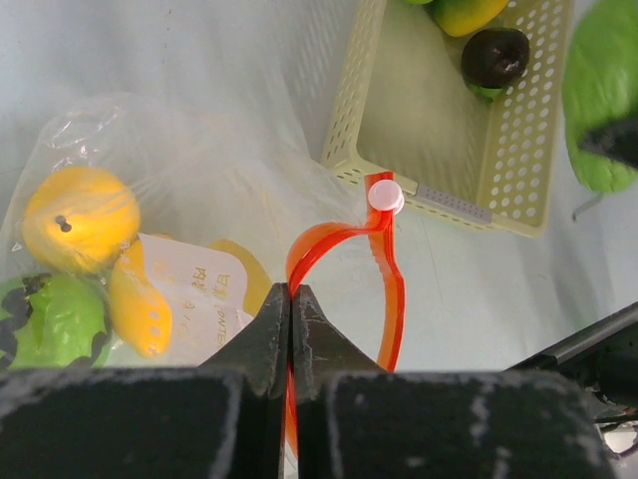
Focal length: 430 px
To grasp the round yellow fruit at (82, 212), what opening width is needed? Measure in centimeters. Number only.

7.2

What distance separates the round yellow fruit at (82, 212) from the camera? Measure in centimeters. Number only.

26.7

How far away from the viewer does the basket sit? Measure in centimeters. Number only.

46.4

